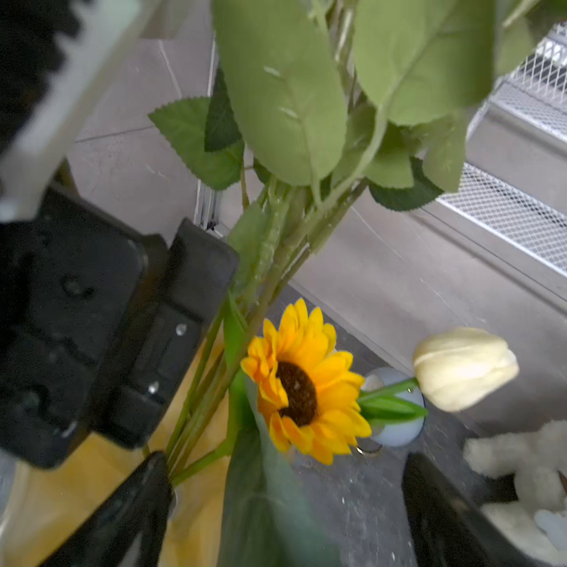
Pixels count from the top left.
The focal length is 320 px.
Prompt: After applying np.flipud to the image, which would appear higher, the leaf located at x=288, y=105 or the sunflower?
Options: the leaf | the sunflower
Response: the sunflower

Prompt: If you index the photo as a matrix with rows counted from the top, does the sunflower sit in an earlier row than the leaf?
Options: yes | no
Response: no

